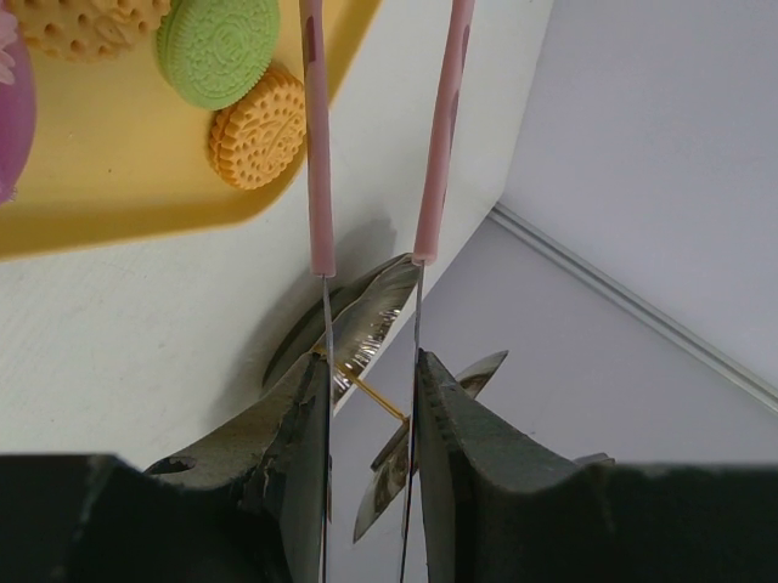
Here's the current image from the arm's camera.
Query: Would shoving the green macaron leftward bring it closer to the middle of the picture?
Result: no
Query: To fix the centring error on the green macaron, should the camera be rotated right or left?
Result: left
